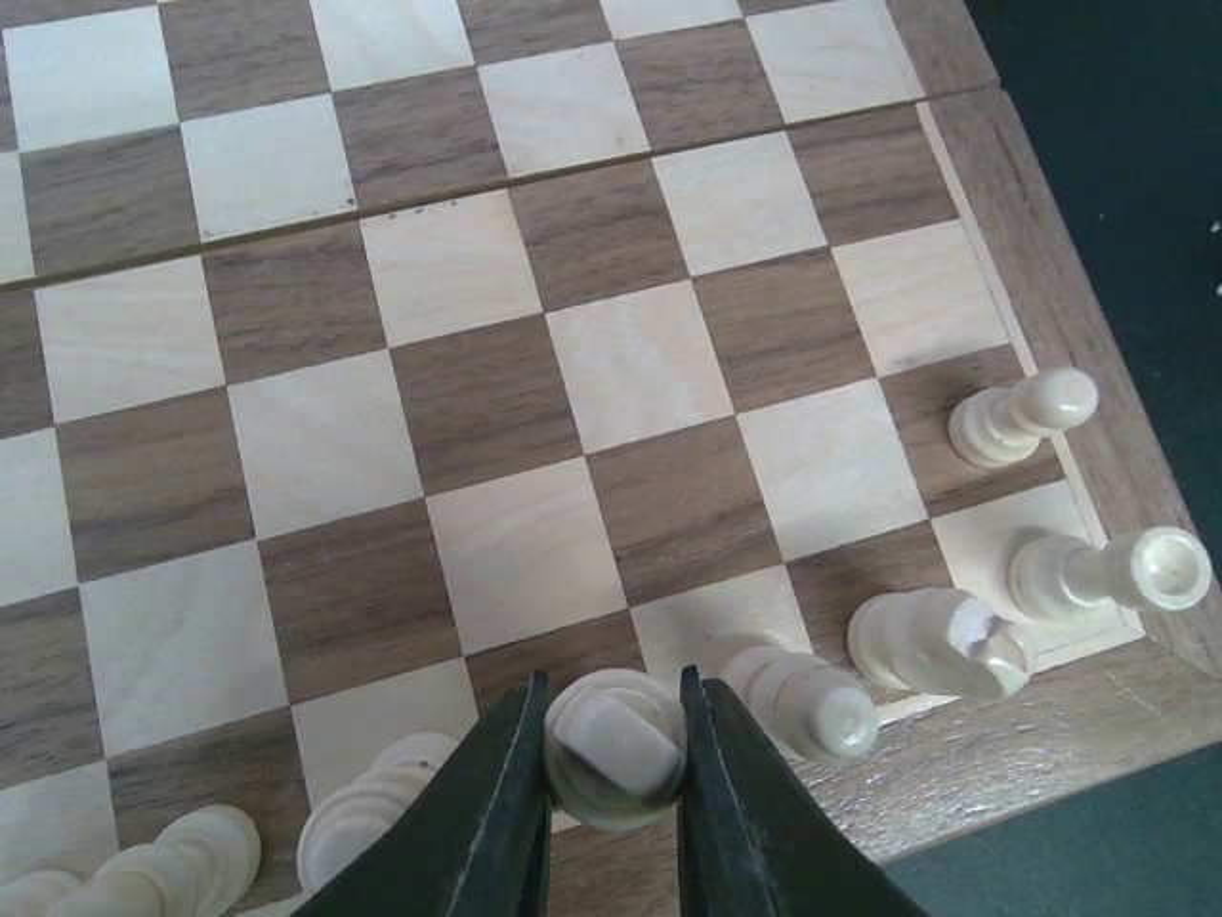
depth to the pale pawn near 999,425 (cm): 13.7
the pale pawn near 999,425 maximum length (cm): 2.8
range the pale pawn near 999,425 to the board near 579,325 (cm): 8.1
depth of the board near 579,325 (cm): 14.7
